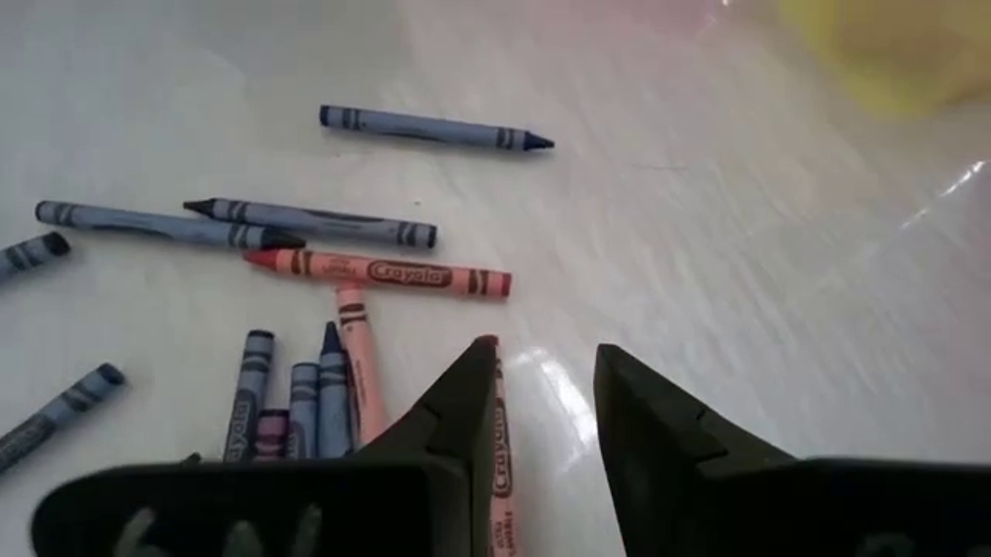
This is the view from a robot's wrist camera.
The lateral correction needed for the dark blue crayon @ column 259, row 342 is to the left.
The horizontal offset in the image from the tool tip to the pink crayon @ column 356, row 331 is 57mm left.
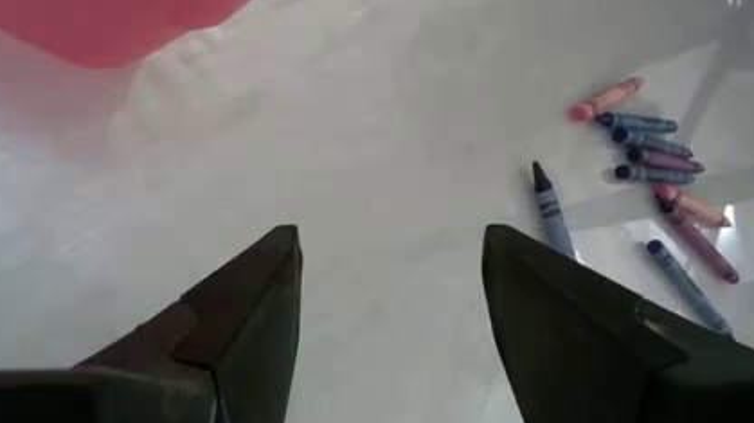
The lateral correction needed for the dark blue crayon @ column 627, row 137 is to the right.
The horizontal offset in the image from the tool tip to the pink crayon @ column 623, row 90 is 159mm right.
